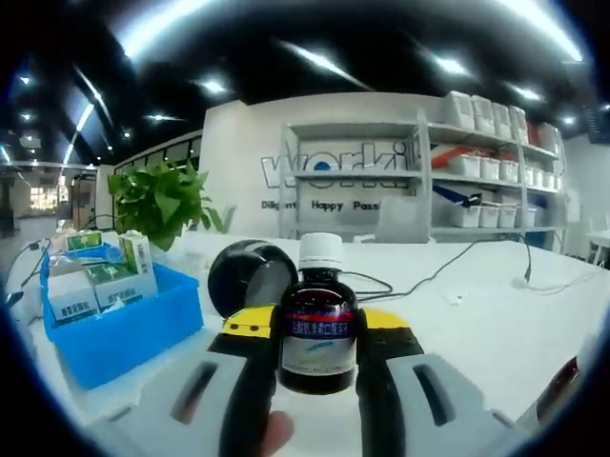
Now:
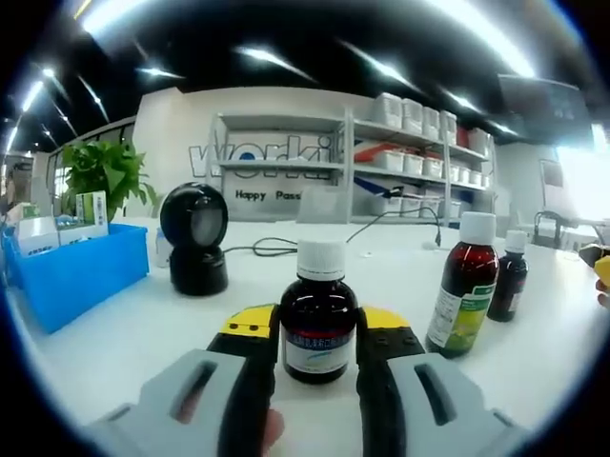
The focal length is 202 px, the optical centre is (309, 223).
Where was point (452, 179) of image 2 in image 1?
[527, 183]
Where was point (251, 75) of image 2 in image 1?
[316, 83]
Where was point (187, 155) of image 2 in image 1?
[259, 166]
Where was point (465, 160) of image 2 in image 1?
[538, 160]
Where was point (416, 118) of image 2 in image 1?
[488, 116]
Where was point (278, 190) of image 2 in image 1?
[356, 201]
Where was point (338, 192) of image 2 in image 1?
[417, 203]
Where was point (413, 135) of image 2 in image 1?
[486, 136]
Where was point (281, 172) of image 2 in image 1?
[358, 182]
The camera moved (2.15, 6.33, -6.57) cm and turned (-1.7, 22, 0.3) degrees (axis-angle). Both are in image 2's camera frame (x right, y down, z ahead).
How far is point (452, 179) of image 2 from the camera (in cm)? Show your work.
Match in image 1: (527, 183)
Lens distortion: too large to triangulate
Estimated depth ~ 227.2 cm
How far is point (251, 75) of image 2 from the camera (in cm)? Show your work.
Match in image 1: (316, 83)
Lens distortion: too large to triangulate
Estimated depth ~ 228.5 cm
